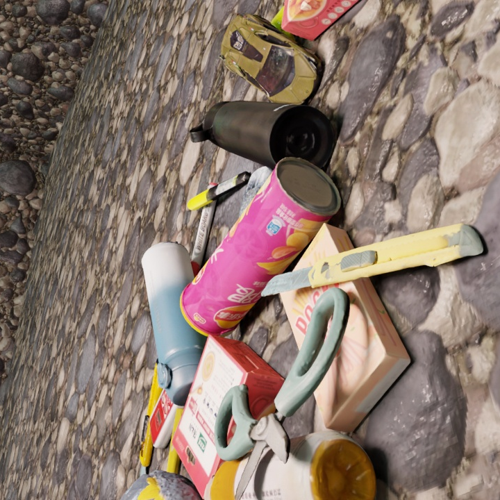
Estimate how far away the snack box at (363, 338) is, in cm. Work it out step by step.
Edges: (324, 224), (350, 432)
True size across the view ≈ 16.8 cm
Size in the image = √((350 - 324)² + (432 - 224)²) = 210 px
Focal length ≈ 640 px
Distance = focal length · true size / size in the image = 640 · 16.8 / 210 = 51.2 cm
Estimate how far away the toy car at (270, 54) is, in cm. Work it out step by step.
Edges: (227, 27), (314, 93)
True size across the view ≈ 12.3 cm
Size in the image = √((314 - 227)² + (93 - 27)²) = 109 px
Distance = focal length · true size / size in the image = 640 · 12.3 / 109 = 72.2 cm
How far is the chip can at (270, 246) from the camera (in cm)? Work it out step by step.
Edges: (322, 170), (187, 322)
True size across the view ≈ 20.2 cm
Size in the image = √((322 - 187)² + (322 - 170)²) = 203 px
Distance = focal length · true size / size in the image = 640 · 20.2 / 203 = 63.7 cm
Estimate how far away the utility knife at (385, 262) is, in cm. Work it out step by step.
Edges: (265, 285), (480, 237)
True size across the view ≈ 16.6 cm
Size in the image = √((480 - 265)² + (285 - 237)²) = 220 px
Distance = focal length · true size / size in the image = 640 · 16.6 / 220 = 48.3 cm
